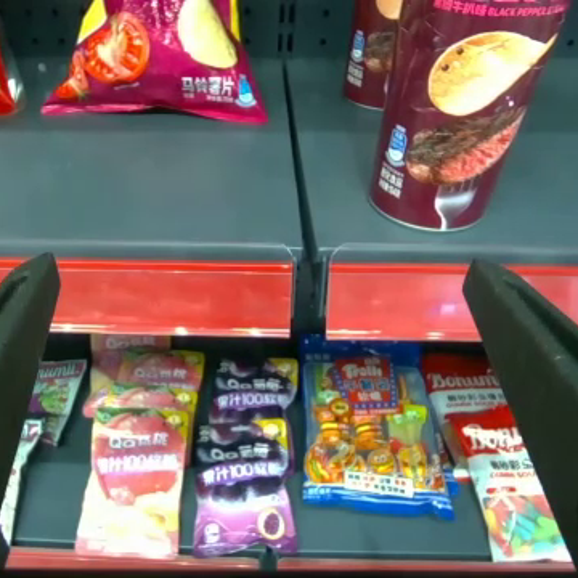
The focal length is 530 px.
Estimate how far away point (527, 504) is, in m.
0.566
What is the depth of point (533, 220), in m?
0.283
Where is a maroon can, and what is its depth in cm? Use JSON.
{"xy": [474, 42], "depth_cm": 22.4}
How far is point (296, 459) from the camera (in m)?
0.609
